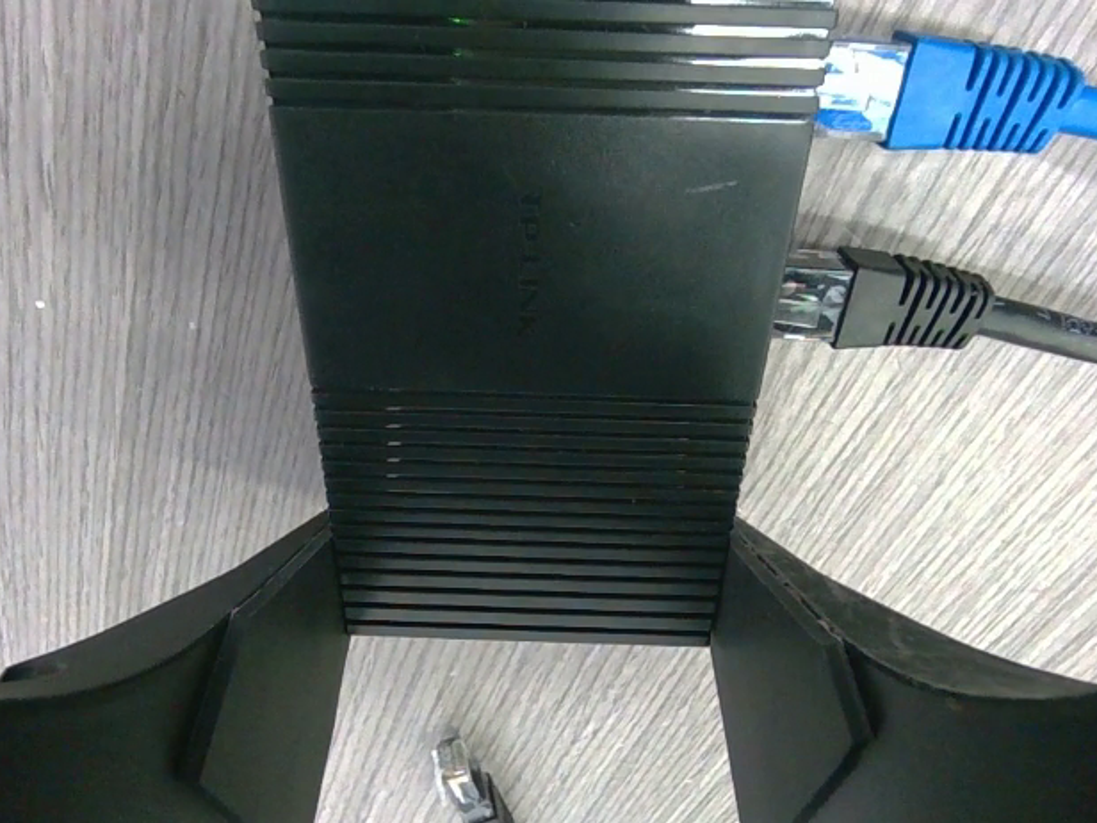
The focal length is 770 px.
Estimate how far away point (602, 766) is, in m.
0.204
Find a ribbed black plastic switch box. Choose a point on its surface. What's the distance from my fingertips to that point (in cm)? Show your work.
Where the fingertips would meet: at (522, 524), depth: about 14.9 cm
Ribbed black plastic switch box: at (542, 150), depth: about 9.1 cm
Ahead = object depth - fingertip depth = 9.1 - 14.9 = -5.8 cm
Right of the fingertips: about 0.4 cm
Down from the fingertips: about -5.1 cm
Distance = sqrt(ahead^2 + right^2 + down^2) = sqrt((-5.8)^2 + 0.4^2 + (-5.1)^2) = 7.7 cm
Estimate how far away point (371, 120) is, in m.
0.090
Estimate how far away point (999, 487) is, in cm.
15.3
